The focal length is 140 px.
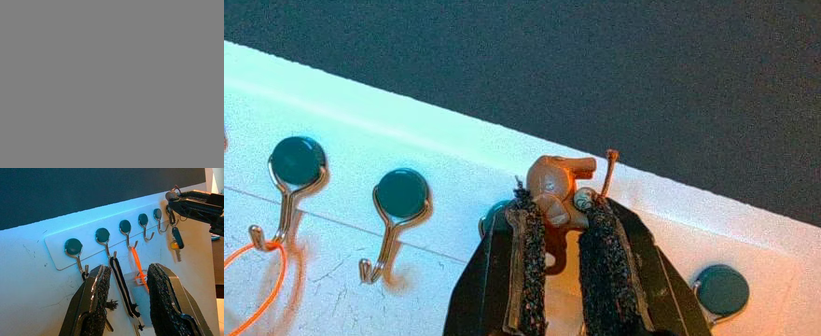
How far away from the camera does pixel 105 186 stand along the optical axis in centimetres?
17.2

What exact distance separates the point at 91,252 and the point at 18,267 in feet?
0.223

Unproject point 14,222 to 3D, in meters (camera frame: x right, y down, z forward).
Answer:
(-0.080, -0.023, 0.115)

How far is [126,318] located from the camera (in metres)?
0.188

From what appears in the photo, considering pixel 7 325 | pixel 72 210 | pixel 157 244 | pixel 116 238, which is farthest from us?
pixel 157 244

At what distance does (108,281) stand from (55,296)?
0.211 ft

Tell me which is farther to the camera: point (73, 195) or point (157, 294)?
point (73, 195)

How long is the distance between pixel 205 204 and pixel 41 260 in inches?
8.68

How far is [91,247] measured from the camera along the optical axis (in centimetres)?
15.7

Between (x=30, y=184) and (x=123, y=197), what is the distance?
0.109 metres

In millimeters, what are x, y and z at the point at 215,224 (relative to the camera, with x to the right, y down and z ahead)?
(145, -39, 202)

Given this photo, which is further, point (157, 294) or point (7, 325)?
point (7, 325)

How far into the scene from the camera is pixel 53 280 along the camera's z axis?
0.132m

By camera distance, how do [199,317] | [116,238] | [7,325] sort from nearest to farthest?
[199,317] < [7,325] < [116,238]

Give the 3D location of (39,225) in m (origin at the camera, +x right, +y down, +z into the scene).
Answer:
(-0.066, -0.024, 0.126)

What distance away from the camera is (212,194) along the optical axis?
0.214m

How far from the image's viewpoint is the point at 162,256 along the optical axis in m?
0.248

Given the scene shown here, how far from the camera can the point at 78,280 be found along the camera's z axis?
147 mm

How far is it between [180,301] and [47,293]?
111mm

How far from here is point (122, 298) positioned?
184mm

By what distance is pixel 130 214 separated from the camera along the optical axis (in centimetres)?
19.6

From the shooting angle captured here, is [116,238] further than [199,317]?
Yes

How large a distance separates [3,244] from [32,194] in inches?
1.94
